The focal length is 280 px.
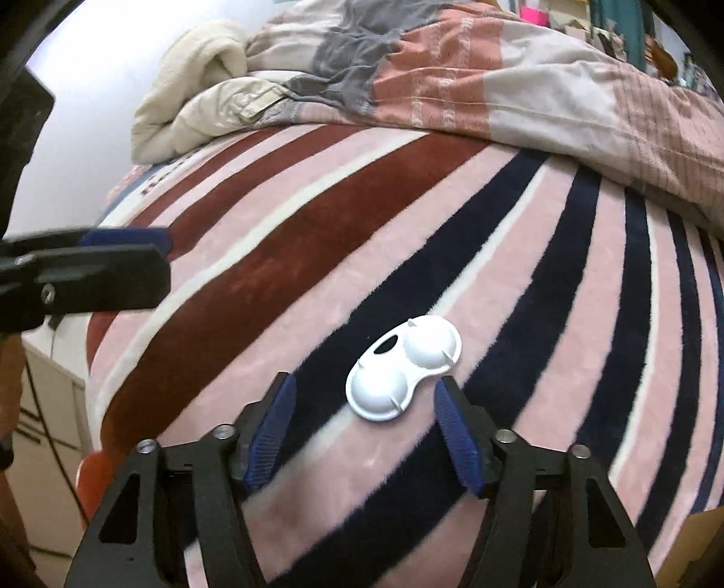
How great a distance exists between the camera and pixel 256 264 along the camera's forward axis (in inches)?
7.38

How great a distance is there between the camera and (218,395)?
135 millimetres

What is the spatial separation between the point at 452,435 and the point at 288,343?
0.096 m

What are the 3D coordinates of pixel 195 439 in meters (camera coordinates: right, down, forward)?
(-0.091, 0.072, 0.121)

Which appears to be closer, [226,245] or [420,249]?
[420,249]

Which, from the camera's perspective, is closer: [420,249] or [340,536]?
[340,536]

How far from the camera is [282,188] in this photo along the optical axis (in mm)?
242

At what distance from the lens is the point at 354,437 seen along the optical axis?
0.117 metres

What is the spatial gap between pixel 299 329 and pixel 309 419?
0.050 m

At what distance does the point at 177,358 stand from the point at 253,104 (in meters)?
0.448

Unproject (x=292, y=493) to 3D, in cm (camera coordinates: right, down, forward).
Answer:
(-3.2, 8.5, 10.5)

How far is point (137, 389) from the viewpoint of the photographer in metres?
0.143

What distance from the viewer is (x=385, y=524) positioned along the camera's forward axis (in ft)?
0.305

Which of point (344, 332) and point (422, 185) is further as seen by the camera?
point (422, 185)

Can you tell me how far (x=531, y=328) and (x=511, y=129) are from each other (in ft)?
0.770

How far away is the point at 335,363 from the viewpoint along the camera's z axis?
138 mm

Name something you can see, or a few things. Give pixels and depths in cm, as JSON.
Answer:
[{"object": "striped blanket", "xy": [272, 280], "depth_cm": 17.6}, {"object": "white two-cup tray", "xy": [404, 369], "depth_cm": 12.3}]

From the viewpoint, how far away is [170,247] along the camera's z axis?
0.126 metres
